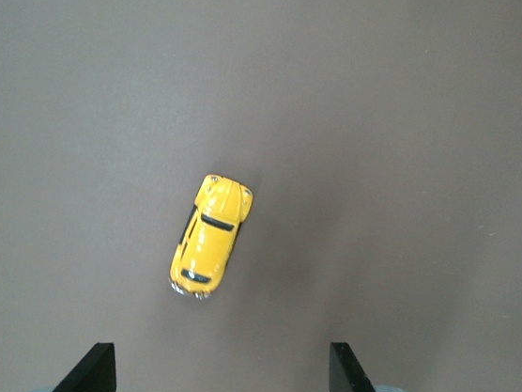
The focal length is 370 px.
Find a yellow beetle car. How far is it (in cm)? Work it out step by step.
Position in the image: (222, 200)
Endpoints: (186, 293), (232, 180)
Apparent span = √((232 − 186)² + (293 − 180)²) = 122 px
Actual span ≈ 11.0 cm
Depth = focal length × actual span / apparent span = 370 × 11.0 / 122 = 33.4 cm
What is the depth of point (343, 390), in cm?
12.6
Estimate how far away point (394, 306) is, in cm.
36.7
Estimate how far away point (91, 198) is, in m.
0.320
